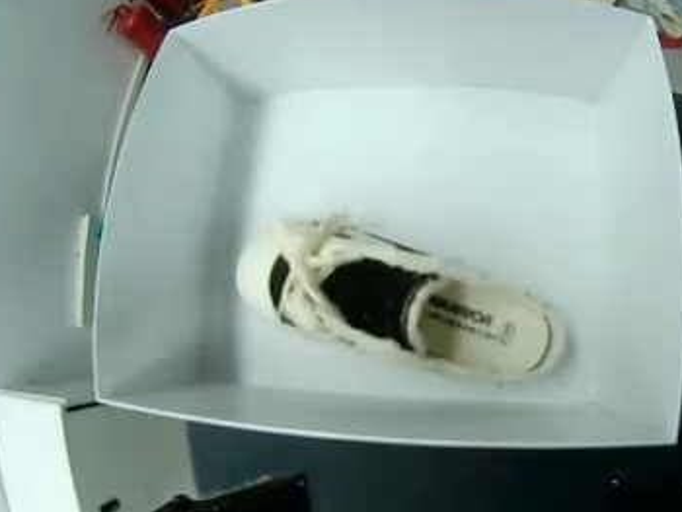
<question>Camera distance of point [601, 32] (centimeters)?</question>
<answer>23 centimeters</answer>
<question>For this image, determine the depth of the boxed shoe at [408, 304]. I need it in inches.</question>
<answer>10 inches</answer>
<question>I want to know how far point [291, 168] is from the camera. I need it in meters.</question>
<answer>0.39 meters</answer>
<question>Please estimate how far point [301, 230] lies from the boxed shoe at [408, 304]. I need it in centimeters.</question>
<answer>9 centimeters</answer>
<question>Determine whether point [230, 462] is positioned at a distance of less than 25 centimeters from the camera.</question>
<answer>No</answer>
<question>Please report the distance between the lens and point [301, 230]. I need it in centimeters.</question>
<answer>29 centimeters</answer>
